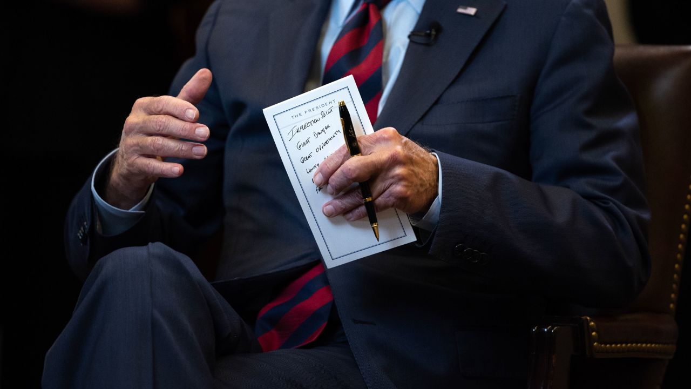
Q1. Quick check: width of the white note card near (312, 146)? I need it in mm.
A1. Approximately 95 mm.

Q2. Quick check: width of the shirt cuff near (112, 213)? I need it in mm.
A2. Approximately 84 mm.

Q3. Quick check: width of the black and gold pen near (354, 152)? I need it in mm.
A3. Approximately 9 mm.

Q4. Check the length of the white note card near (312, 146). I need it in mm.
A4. About 169 mm.

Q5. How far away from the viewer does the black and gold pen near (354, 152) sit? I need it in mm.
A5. Looks like 961 mm.

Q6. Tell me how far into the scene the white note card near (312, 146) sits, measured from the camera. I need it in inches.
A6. Estimated at 38.6 in.

